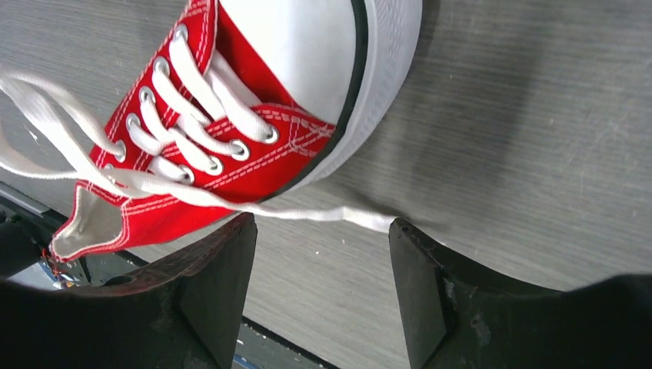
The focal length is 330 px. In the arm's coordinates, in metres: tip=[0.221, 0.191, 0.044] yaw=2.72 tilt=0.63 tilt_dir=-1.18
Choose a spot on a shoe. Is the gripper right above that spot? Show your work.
Shoe: pixel (307, 54)
Going straight down, the gripper lands at: (352, 191)
Offset right in the picture ≈ 0.003 m
Offset up in the picture ≈ 0.072 m
Picture right, in the arm's axes = (cos(yaw), sin(yaw)) = (cos(2.72), sin(2.72)) = (-0.912, 0.409)
Picture up, in the arm's axes = (-sin(yaw), cos(yaw)) = (-0.409, -0.912)
Move = offset right × picture right + offset up × picture up = 0.003 × (-0.912, 0.409) + 0.072 × (-0.409, -0.912) = (-0.032, -0.064) m
Goal = tip + move = (0.221, 0.191) + (-0.032, -0.064) = (0.189, 0.127) m
Distance to move = √((-0.032)² + (-0.064)²) = 0.072 m
Lined up (within 0.02 m)? 0.072 ≥ 0.02, so no
